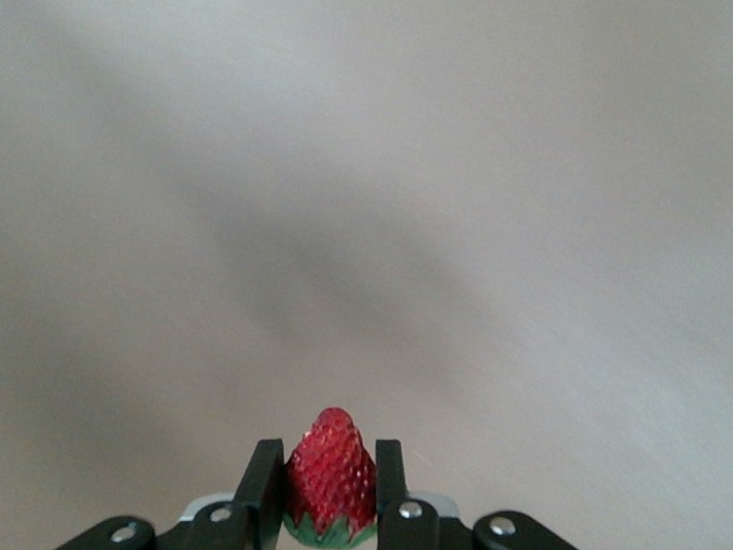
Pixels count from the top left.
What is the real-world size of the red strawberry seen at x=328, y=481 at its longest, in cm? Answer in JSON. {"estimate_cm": 3.8}
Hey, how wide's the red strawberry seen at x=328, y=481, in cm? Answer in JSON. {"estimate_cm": 2.4}
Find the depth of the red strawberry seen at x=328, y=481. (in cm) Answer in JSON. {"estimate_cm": 13.9}
